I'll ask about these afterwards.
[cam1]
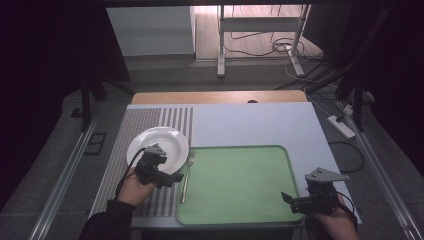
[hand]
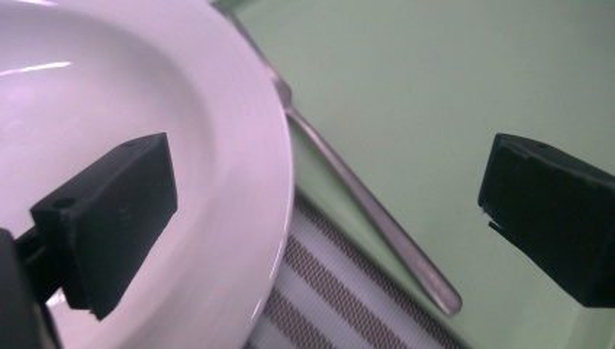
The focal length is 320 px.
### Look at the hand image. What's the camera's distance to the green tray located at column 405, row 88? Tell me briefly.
Depth: 19.1 centimetres.

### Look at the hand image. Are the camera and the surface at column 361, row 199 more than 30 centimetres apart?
no

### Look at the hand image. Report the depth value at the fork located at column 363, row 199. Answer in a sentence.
That's 15.9 centimetres.

